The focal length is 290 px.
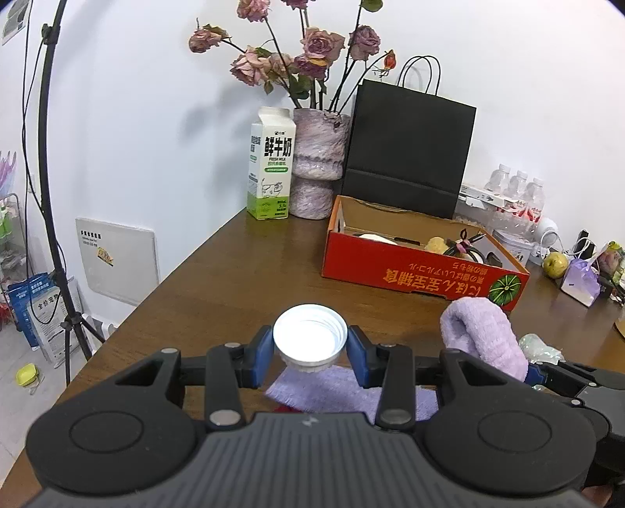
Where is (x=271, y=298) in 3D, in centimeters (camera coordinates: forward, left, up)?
(35.1, 4.9, -4.7)

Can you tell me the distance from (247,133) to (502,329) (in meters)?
0.691

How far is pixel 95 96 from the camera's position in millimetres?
654

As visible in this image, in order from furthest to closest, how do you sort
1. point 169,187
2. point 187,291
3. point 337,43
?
point 169,187, point 337,43, point 187,291

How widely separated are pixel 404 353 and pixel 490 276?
355mm

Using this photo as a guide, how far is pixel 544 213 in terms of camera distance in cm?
64.2

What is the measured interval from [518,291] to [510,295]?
16 mm

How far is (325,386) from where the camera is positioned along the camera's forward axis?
198mm

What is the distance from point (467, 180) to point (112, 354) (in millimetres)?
792

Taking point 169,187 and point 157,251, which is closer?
point 169,187

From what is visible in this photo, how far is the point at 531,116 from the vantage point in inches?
21.31

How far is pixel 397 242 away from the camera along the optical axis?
0.584 meters

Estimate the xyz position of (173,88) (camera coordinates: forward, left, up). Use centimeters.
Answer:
(64.1, 38.2, 47.5)

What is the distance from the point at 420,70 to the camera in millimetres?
558

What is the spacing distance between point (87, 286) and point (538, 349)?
1.422 metres

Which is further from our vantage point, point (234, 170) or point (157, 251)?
point (157, 251)

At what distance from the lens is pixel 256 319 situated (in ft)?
1.019

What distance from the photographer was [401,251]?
37.4 centimetres

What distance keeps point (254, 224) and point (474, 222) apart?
0.496 m

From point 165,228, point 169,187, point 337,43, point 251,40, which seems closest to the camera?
point 337,43

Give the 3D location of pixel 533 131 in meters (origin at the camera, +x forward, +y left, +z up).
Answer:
(0.558, -0.600, 0.347)

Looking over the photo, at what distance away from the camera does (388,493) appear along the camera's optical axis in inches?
1.44

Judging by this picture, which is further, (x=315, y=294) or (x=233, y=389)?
(x=315, y=294)
